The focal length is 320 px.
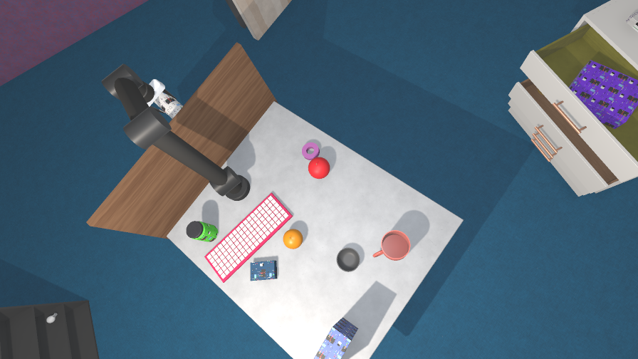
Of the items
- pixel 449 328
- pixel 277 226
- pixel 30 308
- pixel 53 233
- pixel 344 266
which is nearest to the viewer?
pixel 344 266

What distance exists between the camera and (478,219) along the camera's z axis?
1.670 meters

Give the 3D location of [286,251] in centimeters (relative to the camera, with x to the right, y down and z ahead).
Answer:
(-12.1, 26.9, 119.3)

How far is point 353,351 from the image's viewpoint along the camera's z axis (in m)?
1.053

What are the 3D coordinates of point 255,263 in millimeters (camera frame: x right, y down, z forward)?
(-234, 310, 1175)

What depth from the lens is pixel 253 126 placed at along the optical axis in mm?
1371

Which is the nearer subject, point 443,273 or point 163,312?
point 443,273

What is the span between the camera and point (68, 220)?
2.202 meters

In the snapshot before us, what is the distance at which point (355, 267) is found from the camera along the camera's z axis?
1.109 meters

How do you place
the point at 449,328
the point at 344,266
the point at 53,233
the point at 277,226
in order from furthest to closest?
1. the point at 53,233
2. the point at 449,328
3. the point at 277,226
4. the point at 344,266

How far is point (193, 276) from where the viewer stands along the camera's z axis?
190.2cm

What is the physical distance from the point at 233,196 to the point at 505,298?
4.482 feet

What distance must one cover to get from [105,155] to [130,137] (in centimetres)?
181.4

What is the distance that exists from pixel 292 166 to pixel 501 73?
1.427 meters

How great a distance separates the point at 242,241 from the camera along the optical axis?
1221 mm

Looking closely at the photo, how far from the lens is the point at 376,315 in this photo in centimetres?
107.0

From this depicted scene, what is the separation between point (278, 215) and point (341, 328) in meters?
0.470

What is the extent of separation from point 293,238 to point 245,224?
223 mm

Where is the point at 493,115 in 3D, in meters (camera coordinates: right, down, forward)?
(0.986, -0.360, 1.806)

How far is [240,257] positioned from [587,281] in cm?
158.9

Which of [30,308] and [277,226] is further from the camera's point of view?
[30,308]

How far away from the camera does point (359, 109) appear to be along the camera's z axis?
198.9cm
